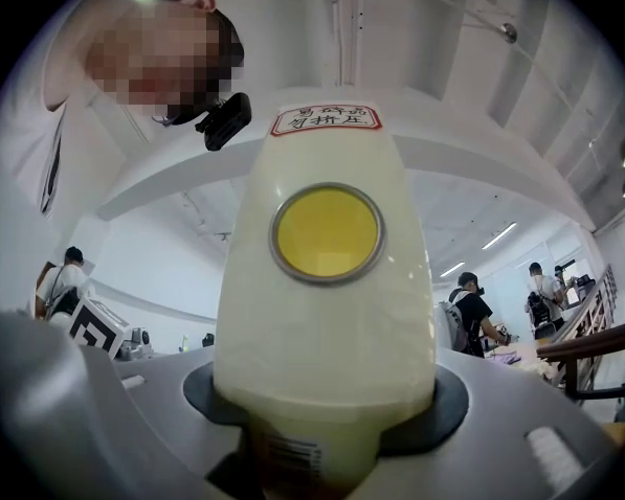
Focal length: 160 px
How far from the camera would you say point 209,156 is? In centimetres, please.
80.7
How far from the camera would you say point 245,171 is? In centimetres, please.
92.7
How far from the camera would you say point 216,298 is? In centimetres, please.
372.2
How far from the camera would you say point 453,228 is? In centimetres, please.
356.4
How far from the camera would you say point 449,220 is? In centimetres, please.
329.7
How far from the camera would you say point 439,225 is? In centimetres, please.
351.4
